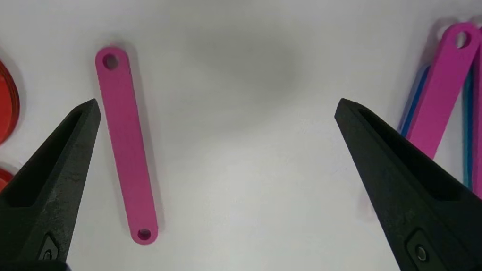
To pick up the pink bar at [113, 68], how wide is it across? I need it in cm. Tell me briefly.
To fit around the pink bar at [113, 68], the fingers should spread 1.9 cm.
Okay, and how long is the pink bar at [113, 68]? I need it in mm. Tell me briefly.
Tip to tip, the pink bar at [113, 68] measures about 128 mm.
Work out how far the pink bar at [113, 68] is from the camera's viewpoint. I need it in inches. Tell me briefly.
The depth of the pink bar at [113, 68] is 7.0 in.
